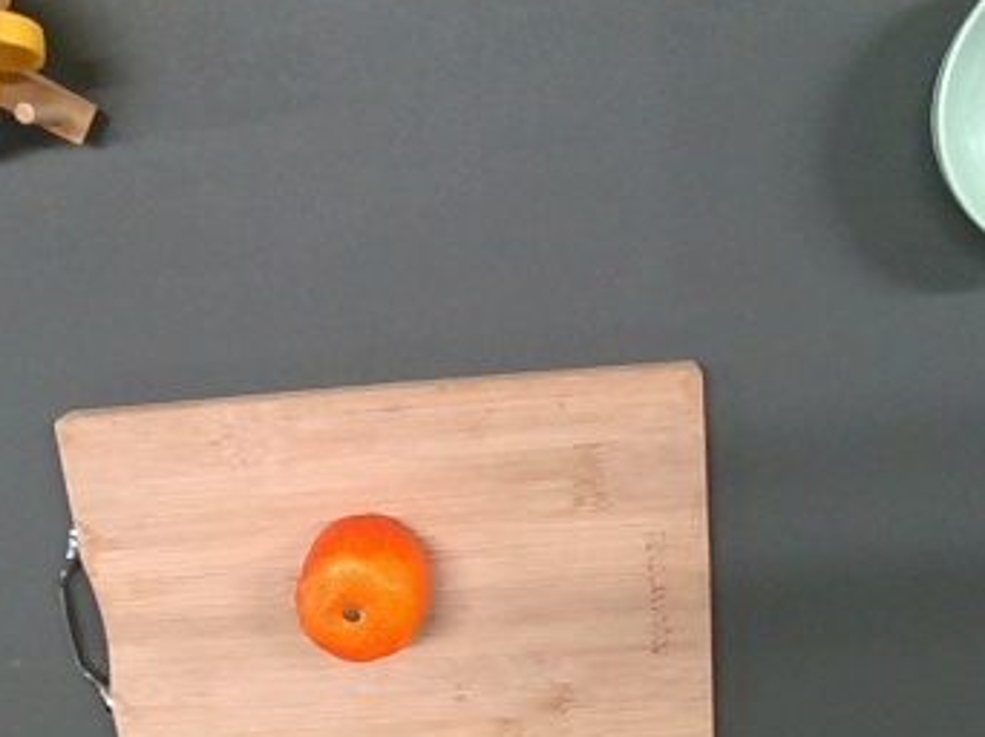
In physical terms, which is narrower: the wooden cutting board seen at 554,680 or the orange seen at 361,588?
The orange
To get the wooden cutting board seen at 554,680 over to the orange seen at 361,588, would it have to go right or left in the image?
Left
